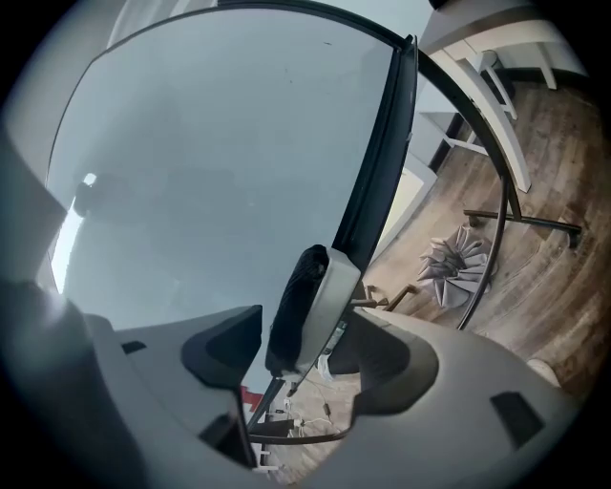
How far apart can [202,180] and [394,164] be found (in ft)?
0.537

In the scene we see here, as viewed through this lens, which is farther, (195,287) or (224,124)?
(195,287)

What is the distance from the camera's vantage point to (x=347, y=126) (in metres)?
0.117

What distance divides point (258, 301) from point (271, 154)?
0.142 metres

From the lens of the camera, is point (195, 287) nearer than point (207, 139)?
No

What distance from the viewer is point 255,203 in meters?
0.123

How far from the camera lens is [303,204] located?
5.04 inches

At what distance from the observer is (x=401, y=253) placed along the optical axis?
0.971m

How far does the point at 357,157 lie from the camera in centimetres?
12.5

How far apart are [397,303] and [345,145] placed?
960 mm

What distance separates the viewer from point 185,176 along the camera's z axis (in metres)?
0.108

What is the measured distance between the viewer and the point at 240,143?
0.110 meters

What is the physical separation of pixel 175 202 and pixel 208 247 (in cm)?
5.8

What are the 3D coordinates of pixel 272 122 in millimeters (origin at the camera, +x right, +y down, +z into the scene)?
(-31, -109, 109)

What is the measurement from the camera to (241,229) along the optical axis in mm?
125

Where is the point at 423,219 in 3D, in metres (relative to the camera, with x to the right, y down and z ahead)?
(0.854, -0.159, 0.873)

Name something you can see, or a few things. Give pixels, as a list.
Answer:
- eraser [308, 295]
